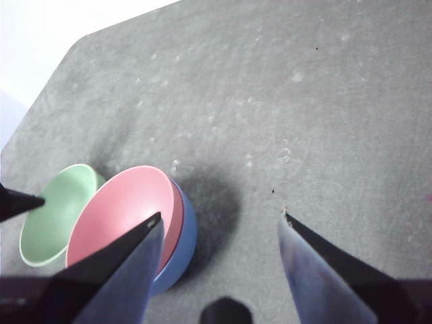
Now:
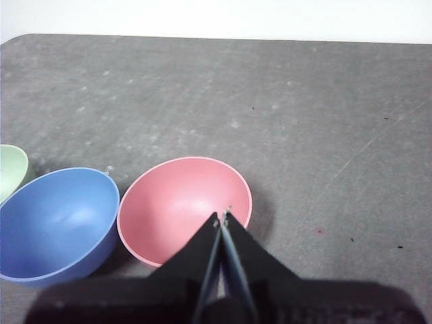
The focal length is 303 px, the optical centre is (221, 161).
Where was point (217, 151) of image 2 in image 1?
[281, 117]
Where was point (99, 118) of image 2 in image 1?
[157, 109]
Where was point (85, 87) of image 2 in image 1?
[138, 78]
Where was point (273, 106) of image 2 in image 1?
[343, 38]
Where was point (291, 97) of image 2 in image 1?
[365, 17]
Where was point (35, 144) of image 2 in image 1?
[109, 151]
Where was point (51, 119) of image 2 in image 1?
[117, 121]
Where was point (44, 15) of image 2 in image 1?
[86, 14]
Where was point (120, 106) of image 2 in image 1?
[173, 90]
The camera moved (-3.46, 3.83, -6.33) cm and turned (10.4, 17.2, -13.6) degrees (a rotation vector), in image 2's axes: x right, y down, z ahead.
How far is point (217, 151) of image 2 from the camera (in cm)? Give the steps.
Same point in image 1: (281, 117)
Lens distortion: small
Without the rotation = (281, 117) rotated by (-10.4, -17.2, 13.6) degrees = (192, 177)
Disparity in y = 177 - 151 = 26 px
Pixels from centre = 177 - 161 = 16 px
Depth = (focal length * move down - pixels from centre * move ahead) / disparity = (303 * 3.83 - 16 * (-6.33)) / 26 = (1160.49 - (-101.28)) / 26 = 1261.77 / 26 = 48.5 cm
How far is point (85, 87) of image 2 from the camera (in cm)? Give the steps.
Same point in image 1: (138, 78)
Lens distortion: small
Without the rotation = (138, 78) rotated by (-10.4, -17.2, 13.6) degrees = (53, 98)
Disparity in x = 53 - 85 = -32 px
Pixels from centre = 53 - 221 = -168 px
Depth = (focal length * move right - pixels from centre * move ahead) / disparity = (303 * (-3.46) - (-168) * (-6.33)) / (-32) = (-1048.38 - 1063.44) / (-32) = -2111.82 / (-32) = 66.0 cm
